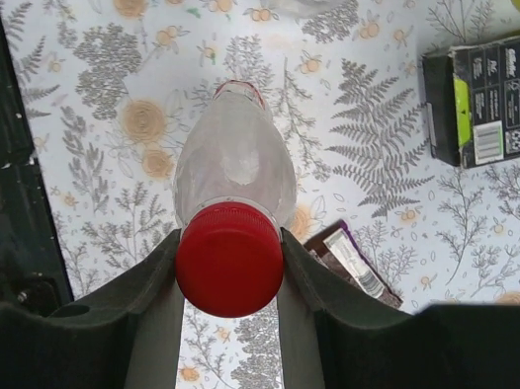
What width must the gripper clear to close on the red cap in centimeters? 3.2 cm
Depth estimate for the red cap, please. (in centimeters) 11.6 cm
